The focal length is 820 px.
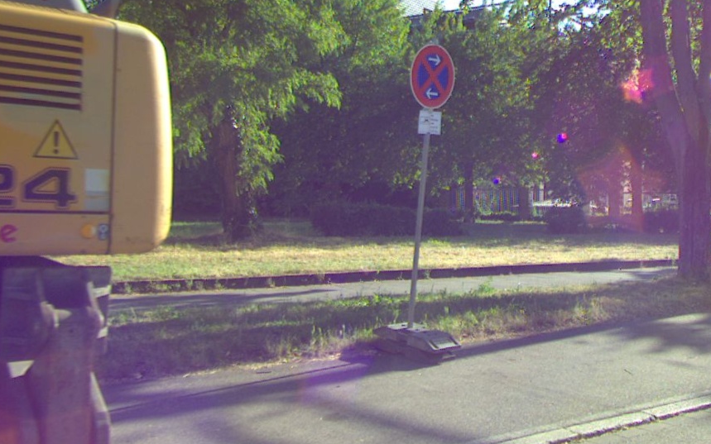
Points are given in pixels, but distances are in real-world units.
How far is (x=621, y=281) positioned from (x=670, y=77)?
3.73 m

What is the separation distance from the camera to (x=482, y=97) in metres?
36.1

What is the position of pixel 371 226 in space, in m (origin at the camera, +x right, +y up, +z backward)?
(0.50, -0.10, -22.37)

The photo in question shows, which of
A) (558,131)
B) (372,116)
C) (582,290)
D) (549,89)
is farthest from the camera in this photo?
(372,116)

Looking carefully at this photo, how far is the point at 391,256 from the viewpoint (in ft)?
50.7

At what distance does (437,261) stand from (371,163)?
2549 cm

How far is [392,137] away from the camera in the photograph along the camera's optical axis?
37.9 meters

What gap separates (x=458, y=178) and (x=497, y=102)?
7.45m

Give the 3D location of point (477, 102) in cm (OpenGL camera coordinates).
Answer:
(556, 515, -3654)

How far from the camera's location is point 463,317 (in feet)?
30.3

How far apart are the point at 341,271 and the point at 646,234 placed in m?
15.3

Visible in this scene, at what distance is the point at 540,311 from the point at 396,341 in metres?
2.73

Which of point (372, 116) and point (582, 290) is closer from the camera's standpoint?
point (582, 290)

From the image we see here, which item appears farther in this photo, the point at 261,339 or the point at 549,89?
the point at 549,89

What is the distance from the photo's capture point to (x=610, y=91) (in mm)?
32416

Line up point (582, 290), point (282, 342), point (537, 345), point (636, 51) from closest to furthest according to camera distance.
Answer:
point (282, 342), point (537, 345), point (582, 290), point (636, 51)

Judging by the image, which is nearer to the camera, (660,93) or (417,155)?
(660,93)

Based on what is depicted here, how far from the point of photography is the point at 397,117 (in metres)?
38.1

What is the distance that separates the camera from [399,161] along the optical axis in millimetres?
44604

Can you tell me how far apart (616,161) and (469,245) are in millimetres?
14285

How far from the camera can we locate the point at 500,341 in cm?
867

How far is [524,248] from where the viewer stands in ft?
60.8

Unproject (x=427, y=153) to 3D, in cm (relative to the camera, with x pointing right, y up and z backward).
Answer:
(332, 295, -3678)
